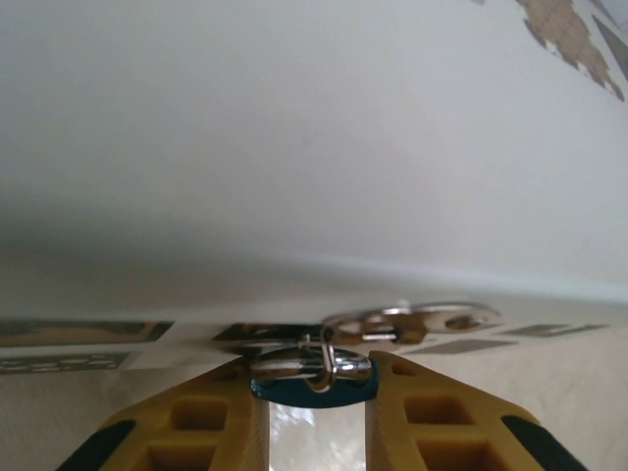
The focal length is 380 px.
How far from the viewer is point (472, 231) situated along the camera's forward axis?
62mm

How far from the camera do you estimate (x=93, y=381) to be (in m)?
0.11

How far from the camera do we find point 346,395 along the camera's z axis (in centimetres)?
7.6

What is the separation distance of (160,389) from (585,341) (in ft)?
0.89

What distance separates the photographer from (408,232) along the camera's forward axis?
0.184 feet

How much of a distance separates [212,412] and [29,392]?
0.201ft

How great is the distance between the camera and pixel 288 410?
135mm

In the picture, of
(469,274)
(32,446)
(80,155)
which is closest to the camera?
(80,155)

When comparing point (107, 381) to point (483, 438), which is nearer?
point (483, 438)

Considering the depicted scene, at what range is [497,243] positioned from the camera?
0.210ft

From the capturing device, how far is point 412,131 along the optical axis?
62 millimetres

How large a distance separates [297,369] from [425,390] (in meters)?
0.03

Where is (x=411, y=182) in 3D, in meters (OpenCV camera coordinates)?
(0.016, -0.008, 0.059)

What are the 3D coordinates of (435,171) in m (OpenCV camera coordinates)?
(0.020, -0.010, 0.062)

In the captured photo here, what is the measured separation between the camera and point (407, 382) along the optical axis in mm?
75

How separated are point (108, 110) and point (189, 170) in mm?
11

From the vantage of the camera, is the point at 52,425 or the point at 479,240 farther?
the point at 52,425

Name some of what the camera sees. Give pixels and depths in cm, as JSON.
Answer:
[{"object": "padlock", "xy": [313, 377], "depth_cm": 7.3}]
